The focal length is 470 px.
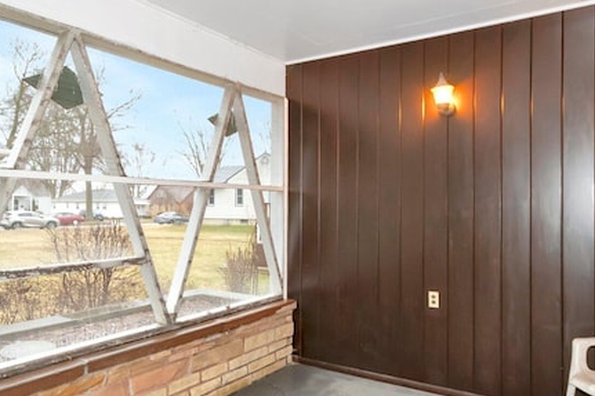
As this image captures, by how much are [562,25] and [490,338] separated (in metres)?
2.04

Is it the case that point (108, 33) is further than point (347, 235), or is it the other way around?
point (347, 235)

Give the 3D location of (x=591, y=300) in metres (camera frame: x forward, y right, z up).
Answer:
(2.75, 1.78, -0.62)

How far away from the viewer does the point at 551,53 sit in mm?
2909

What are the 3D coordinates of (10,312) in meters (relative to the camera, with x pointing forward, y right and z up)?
(2.35, -1.40, -0.56)

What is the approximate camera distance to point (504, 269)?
3.03 meters

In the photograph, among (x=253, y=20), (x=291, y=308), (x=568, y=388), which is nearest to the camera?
(x=568, y=388)

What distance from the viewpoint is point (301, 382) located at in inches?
139

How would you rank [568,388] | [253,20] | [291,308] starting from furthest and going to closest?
[291,308]
[253,20]
[568,388]

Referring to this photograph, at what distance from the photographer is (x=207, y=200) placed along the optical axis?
133 inches

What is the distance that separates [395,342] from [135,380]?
1823 mm

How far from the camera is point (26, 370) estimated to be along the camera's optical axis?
2295 mm

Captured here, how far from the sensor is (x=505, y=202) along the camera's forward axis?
3038 mm

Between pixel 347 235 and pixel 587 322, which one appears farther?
pixel 347 235

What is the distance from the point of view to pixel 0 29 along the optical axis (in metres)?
2.35

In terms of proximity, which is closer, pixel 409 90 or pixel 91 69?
pixel 91 69

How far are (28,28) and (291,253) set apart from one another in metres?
2.44

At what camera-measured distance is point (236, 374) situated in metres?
3.42

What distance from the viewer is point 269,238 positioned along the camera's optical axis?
3910mm

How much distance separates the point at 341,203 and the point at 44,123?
6.93 ft

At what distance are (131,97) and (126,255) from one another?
96 cm

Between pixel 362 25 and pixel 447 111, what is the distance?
828 mm

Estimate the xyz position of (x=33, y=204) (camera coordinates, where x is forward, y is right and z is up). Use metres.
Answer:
(2.45, -1.34, -0.04)
